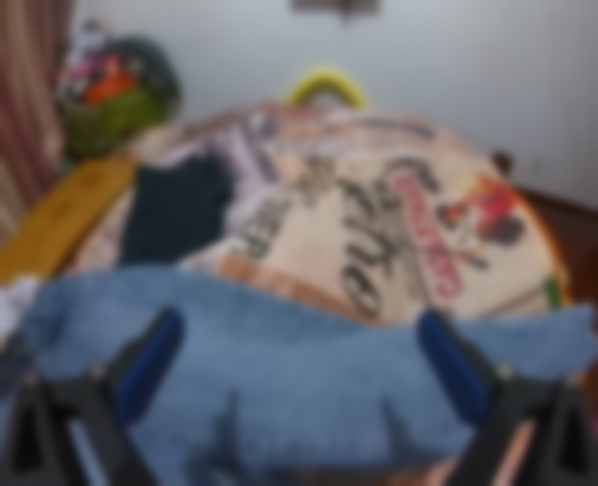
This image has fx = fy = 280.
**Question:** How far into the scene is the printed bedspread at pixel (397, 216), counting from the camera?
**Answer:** 0.414 m

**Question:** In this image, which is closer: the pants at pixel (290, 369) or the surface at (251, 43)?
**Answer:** the pants at pixel (290, 369)

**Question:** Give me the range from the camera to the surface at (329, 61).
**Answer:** 1.131 m

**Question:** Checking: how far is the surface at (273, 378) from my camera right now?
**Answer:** 0.196 m

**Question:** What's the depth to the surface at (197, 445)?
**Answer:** 0.156 m

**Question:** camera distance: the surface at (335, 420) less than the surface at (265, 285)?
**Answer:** yes

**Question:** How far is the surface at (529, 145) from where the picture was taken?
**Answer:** 1.089 m

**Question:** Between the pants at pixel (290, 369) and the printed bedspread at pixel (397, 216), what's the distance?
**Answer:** 0.300 m

